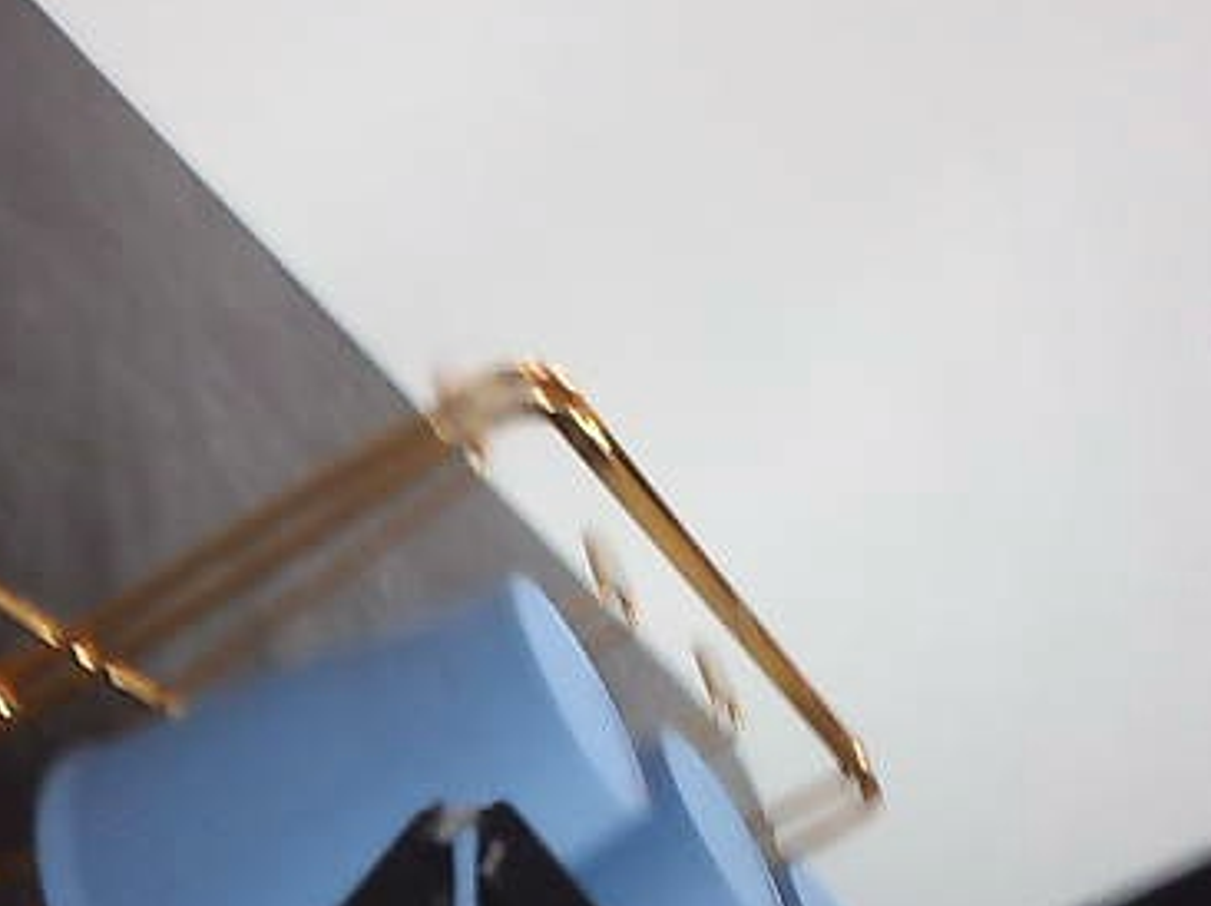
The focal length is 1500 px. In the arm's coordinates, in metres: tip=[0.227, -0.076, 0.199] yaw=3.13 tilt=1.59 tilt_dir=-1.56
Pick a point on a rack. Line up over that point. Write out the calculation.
Rack: at (656, 527)
Spot straight below the gripper: below the image
Error right in the image: about 0.077 m
Error up in the image: about 0.241 m
Image right, in the arm's axes = (cos(yaw), sin(yaw)) = (cos(3.13), sin(3.13)) = (-1.000, 0.012)
Image up, in the arm's axes = (-sin(yaw), cos(yaw)) = (-0.012, -1.000)
Move = error right * image right + error up * image up = 0.077 * (-1.000, 0.012) + 0.241 * (-0.012, -1.000) = (-0.080, -0.240) m
New position = tip + move = (0.227, -0.076) + (-0.080, -0.240) = (0.147, -0.316) m
Distance to move = sqrt((-0.080)^2 + (-0.240)^2) = 0.253 m
Lined up before moving (within 0.02 m)? 0.253 >= 0.02, so no
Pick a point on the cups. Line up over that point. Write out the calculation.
Cups: at (309, 808)
Spot straight below the gripper: below the image
Error right in the image: about 0.053 m
Error up in the image: about 0.155 m
Image right, in the arm's axes = (cos(yaw), sin(yaw)) = (cos(3.13), sin(3.13)) = (-1.000, 0.012)
Image up, in the arm's axes = (-sin(yaw), cos(yaw)) = (-0.012, -1.000)
Move = error right * image right + error up * image up = 0.053 * (-1.000, 0.012) + 0.155 * (-0.012, -1.000) = (-0.055, -0.154) m
New position = tip + move = (0.227, -0.076) + (-0.055, -0.154) = (0.172, -0.230) m
Distance to move = sqrt((-0.055)^2 + (-0.154)^2) = 0.164 m
Lined up before moving (within 0.02 m)? 0.164 >= 0.02, so no
